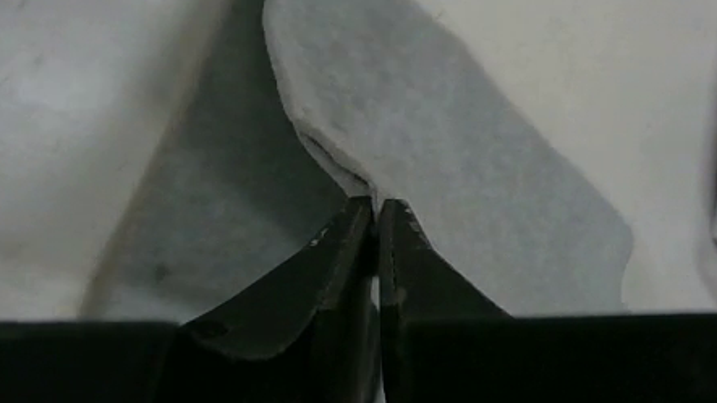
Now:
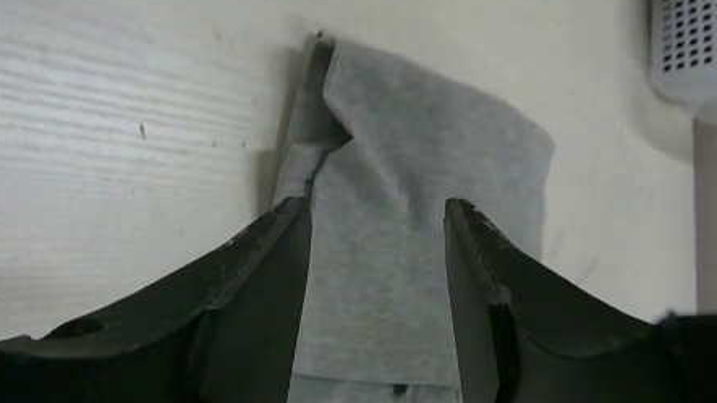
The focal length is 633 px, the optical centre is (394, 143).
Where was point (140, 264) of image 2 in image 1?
hidden
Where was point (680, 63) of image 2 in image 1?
out of view
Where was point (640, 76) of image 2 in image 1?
[706, 223]
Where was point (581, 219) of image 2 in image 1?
hidden
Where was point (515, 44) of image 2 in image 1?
[634, 166]
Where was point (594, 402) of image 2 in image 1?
on the gripper
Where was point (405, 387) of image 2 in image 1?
out of view
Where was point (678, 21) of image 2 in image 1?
out of view
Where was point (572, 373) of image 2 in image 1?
on the gripper
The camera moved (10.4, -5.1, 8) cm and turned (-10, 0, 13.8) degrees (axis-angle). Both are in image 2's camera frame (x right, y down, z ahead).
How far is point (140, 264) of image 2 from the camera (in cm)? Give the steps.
In image 1: hidden, so can't triangulate
Estimated depth: about 22.3 cm
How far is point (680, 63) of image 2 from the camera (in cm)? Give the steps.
In image 1: out of view, so can't triangulate
Estimated depth: about 61.0 cm
